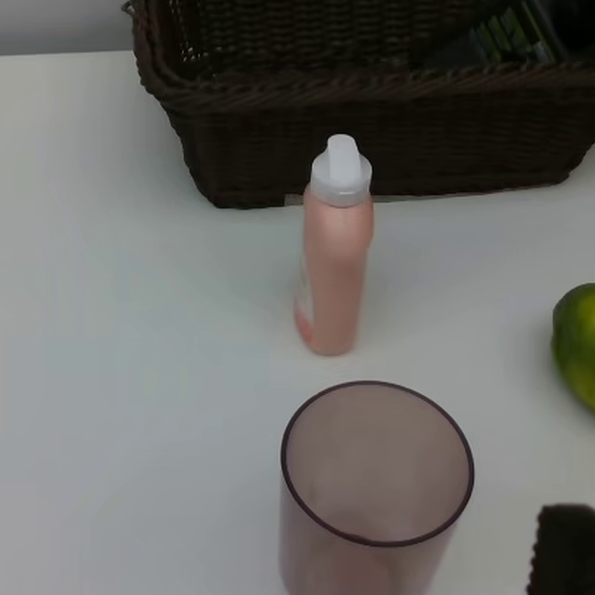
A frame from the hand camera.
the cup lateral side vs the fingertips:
right
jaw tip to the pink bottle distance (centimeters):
29.9
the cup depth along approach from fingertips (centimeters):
21.5
